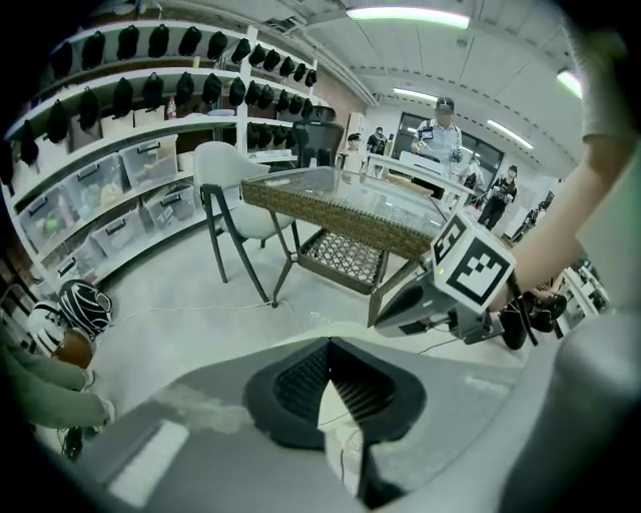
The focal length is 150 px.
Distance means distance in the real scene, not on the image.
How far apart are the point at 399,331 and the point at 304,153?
64.32 inches

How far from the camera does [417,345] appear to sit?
26.66 inches

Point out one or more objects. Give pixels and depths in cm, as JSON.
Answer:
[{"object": "white chair", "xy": [228, 170], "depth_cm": 67.6}]

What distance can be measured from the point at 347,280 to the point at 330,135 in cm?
135.6

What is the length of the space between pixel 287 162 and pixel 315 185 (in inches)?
70.40

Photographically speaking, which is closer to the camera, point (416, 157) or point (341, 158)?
point (416, 157)

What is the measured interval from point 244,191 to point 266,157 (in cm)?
144.4

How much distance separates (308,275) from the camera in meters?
0.984

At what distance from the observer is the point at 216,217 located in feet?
4.244

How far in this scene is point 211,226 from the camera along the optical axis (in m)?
0.572

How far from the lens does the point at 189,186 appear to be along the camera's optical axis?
0.899 m

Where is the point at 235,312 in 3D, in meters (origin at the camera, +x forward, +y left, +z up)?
(0.728, 0.465, -0.287)

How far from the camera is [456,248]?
0.108 meters

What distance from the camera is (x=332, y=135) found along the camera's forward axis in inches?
46.01

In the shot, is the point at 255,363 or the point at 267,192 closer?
the point at 255,363

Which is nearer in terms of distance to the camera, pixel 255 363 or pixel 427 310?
pixel 255 363

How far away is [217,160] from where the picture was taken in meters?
0.597

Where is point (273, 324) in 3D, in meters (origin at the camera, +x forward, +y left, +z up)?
(0.718, 0.245, -0.333)
